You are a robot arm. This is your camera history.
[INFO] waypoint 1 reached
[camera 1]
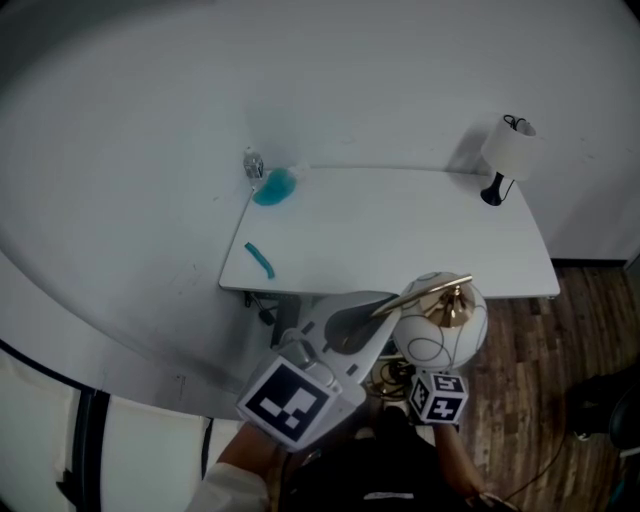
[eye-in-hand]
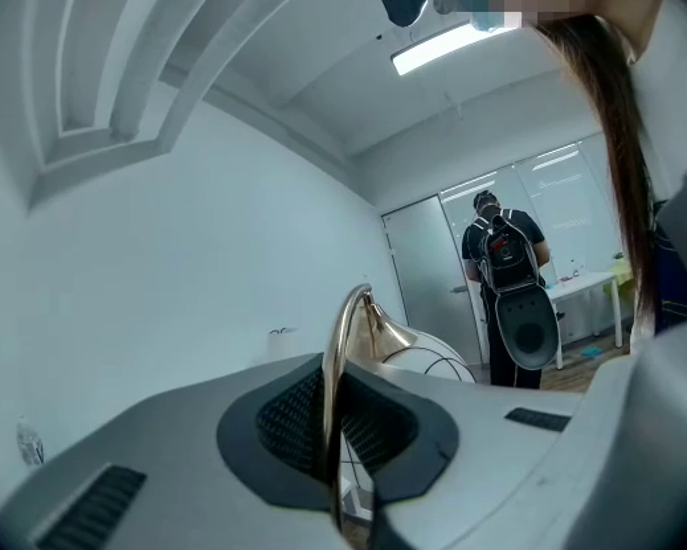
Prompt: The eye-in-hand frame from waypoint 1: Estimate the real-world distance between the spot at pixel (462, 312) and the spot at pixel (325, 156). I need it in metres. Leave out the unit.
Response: 2.70

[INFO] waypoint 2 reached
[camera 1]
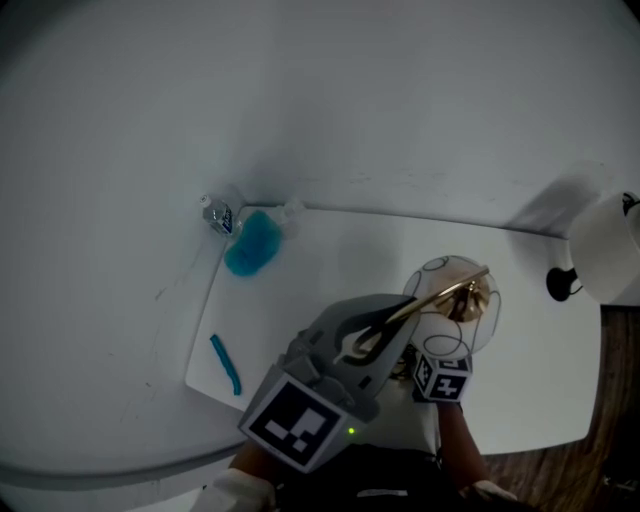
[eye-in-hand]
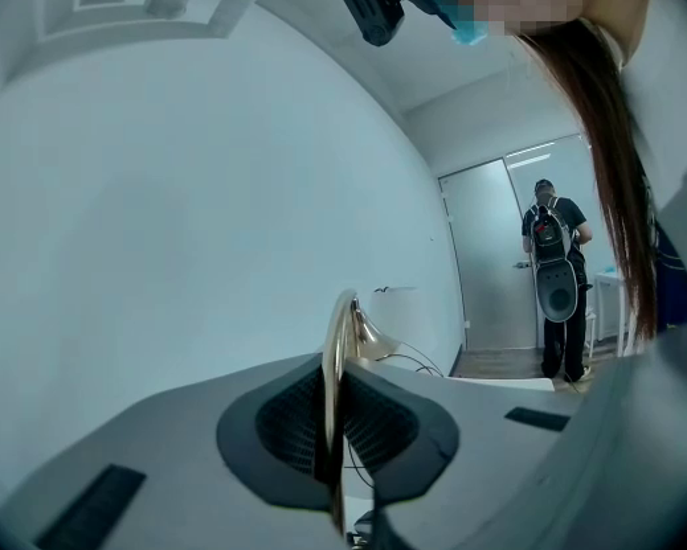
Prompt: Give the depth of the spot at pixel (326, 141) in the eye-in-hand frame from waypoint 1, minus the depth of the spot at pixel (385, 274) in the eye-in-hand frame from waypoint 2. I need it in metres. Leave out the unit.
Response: 1.36

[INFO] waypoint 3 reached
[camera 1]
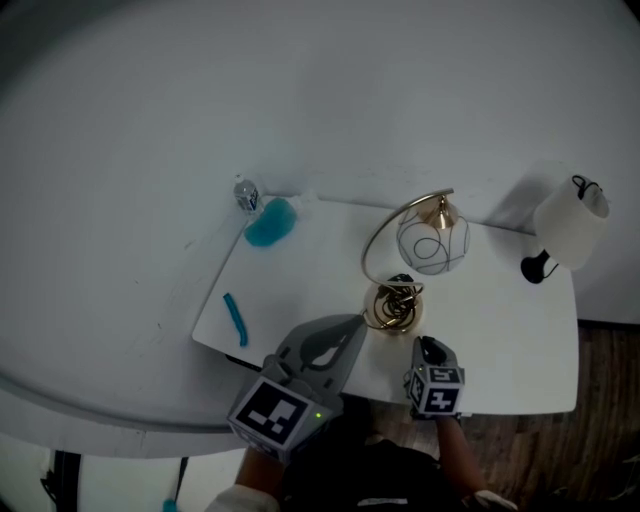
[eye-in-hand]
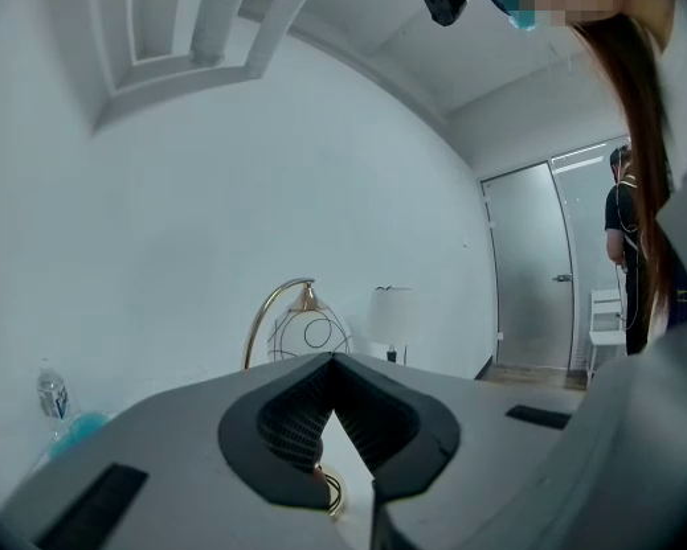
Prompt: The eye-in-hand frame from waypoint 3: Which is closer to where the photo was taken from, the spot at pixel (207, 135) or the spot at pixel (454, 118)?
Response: spot at pixel (207, 135)

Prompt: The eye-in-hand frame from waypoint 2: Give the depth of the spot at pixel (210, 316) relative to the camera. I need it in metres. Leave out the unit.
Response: 0.34

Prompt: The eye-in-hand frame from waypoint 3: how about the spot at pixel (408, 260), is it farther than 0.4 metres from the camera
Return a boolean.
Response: True

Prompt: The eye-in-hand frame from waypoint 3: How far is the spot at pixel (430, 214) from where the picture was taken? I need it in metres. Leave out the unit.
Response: 1.24

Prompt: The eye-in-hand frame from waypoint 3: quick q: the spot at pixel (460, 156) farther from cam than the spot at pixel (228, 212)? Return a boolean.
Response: True

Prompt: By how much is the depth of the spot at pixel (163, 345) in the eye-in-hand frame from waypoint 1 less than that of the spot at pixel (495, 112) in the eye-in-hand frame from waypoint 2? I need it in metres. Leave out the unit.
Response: 1.08

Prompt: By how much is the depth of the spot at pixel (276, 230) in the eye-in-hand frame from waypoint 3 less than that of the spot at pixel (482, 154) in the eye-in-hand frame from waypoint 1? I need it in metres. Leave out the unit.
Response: 1.41

